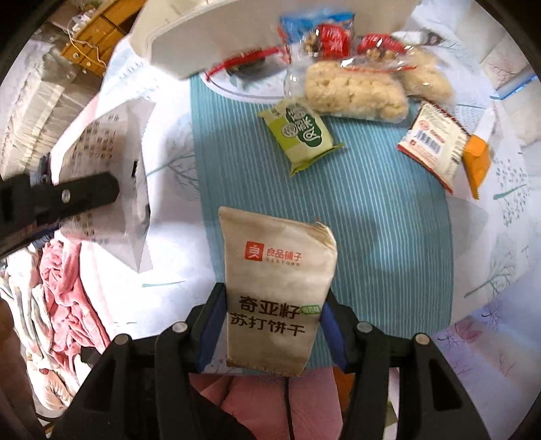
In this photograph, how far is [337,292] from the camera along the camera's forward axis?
17.5 centimetres

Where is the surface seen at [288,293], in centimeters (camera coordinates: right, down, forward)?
(0.9, 3.2, 10.5)

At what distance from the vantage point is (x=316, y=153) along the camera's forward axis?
15.5cm

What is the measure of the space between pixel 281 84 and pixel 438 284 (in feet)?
0.863

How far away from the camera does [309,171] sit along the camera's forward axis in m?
0.176

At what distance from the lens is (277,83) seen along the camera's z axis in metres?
0.176

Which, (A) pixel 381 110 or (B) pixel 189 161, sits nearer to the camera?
(A) pixel 381 110

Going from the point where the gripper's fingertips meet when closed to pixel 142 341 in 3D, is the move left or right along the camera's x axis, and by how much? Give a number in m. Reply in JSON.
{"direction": "left", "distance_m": 0.058}

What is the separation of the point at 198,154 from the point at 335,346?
20.1cm

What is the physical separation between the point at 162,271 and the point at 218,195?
107mm

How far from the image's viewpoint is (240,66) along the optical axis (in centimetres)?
15.6

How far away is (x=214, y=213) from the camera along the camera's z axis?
0.629ft

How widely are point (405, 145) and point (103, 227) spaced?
0.795ft

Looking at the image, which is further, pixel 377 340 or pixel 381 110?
pixel 381 110

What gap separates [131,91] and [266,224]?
0.330 metres

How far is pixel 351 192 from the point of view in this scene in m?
0.170

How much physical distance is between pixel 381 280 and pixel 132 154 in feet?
0.697

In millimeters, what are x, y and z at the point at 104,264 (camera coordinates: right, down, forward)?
(-244, 47, 227)

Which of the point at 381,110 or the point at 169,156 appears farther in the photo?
the point at 169,156

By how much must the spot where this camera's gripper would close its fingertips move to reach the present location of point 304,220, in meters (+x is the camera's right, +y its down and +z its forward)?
(0.027, -0.047, 0.048)

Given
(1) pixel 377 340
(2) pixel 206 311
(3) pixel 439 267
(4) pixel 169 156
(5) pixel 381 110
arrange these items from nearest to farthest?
(1) pixel 377 340, (2) pixel 206 311, (5) pixel 381 110, (3) pixel 439 267, (4) pixel 169 156

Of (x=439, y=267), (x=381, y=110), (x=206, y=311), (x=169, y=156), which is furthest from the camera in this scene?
(x=169, y=156)

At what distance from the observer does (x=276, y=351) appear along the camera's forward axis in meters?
0.118

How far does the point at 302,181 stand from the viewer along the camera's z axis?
0.177m

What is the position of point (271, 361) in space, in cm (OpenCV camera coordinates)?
(0.0, 8.8, 12.2)

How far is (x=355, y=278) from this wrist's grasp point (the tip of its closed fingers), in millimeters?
86

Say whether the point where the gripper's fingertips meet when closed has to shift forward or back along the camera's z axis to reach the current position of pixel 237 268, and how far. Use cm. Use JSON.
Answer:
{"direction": "back", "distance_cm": 2.3}
